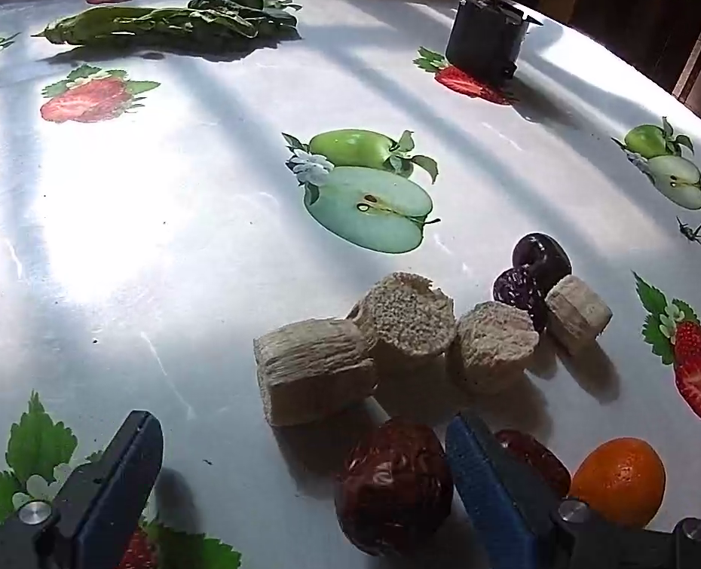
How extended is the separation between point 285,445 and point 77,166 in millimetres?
161

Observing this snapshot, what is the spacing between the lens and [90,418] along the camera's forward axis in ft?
0.39

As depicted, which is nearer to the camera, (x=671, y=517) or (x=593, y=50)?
(x=671, y=517)

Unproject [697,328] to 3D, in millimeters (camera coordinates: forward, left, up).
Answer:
(194, -185, -22)

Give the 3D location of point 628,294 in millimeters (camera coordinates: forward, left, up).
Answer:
(199, -137, -4)

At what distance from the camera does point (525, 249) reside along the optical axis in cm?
17.9

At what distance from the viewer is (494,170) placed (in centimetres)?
24.0

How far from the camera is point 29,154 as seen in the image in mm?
187

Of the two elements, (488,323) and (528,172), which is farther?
(528,172)

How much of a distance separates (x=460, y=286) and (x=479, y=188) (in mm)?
71

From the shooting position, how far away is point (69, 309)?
0.14 m

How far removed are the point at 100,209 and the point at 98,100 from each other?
10.3cm

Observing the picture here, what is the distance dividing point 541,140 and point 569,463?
215mm

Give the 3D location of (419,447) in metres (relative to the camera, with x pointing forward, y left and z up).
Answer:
(0.105, -0.017, -0.039)

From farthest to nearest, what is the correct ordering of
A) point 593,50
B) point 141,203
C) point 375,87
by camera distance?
1. point 593,50
2. point 375,87
3. point 141,203

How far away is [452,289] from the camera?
0.583 ft

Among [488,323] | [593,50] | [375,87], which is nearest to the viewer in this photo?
[488,323]

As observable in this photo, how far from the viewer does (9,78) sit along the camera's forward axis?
0.24 m

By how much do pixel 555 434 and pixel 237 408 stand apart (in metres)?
0.11

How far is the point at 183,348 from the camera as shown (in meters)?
0.14

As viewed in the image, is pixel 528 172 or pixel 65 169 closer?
pixel 65 169

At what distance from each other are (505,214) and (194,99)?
0.18 m

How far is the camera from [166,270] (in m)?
0.16
